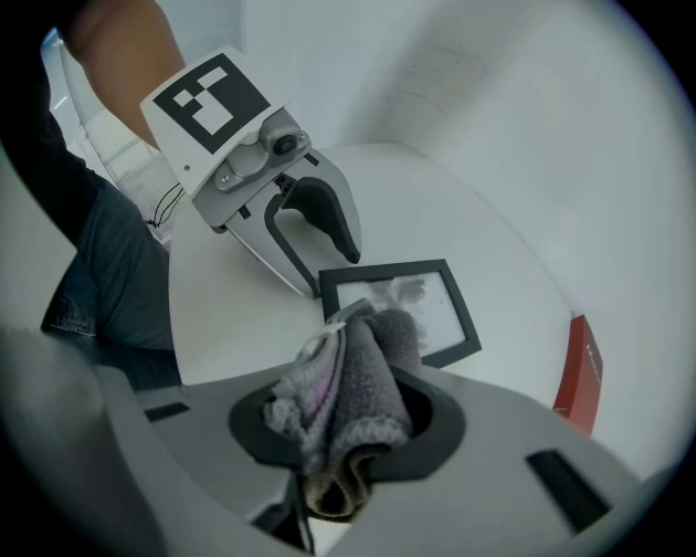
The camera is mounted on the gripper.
**Question:** Compute the norm of the vector from the surface at (295,263) to the surface at (481,366). Reply in plain English.
**Answer:** A straight line from the surface at (295,263) to the surface at (481,366) would be 22.0 centimeters long.

**Question:** Work out how far the surface at (255,189) is from the surface at (408,154). Reply in plain English.
**Answer:** Measured point to point, the surface at (255,189) and the surface at (408,154) are 44.5 centimeters apart.

**Question:** the depth at the surface at (472,351)? Reply in plain English.
**Answer:** In camera coordinates, the surface at (472,351) has a depth of 13.9 centimeters.

**Question:** What's the straight distance from the surface at (373,251) over to the surface at (472,351)? Reply in plain English.
**Answer:** The distance from the surface at (373,251) to the surface at (472,351) is 15.5 centimeters.

